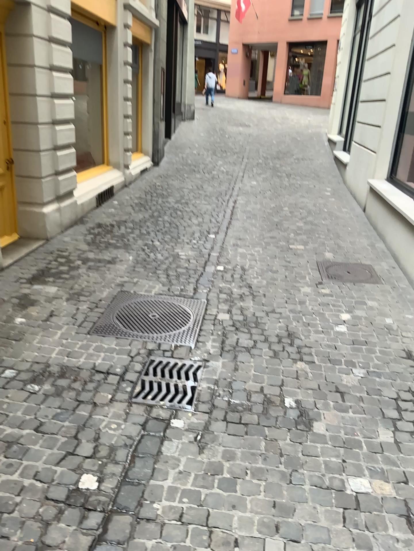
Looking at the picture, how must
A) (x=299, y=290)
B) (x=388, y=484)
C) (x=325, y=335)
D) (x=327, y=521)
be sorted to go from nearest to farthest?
(x=327, y=521) → (x=388, y=484) → (x=325, y=335) → (x=299, y=290)

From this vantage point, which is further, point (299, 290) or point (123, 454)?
point (299, 290)

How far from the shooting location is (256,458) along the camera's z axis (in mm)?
2314

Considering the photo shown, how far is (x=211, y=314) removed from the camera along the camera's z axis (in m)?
3.88

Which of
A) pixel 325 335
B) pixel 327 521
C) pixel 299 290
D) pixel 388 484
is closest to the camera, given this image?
pixel 327 521

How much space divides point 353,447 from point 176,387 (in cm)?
109

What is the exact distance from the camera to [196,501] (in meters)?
2.02

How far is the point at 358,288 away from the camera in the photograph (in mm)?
4508

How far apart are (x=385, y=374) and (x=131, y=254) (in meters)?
2.85

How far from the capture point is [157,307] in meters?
3.94

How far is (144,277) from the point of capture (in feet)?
14.7

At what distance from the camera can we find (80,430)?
2438mm

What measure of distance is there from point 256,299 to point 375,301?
1.10 m

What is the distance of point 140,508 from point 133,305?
6.99 feet

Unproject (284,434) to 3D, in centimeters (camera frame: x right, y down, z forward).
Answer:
(43, 90, 249)

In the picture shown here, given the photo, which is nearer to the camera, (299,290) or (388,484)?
(388,484)

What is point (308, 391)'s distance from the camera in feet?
9.45

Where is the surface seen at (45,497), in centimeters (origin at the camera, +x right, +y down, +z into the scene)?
(-70, 99, 201)

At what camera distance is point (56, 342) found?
331 cm

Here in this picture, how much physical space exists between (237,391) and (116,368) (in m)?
0.82

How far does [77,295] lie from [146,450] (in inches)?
80.4

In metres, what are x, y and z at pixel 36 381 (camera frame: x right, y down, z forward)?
(-1.05, 0.69, 2.84)

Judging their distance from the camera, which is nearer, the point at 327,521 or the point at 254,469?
the point at 327,521
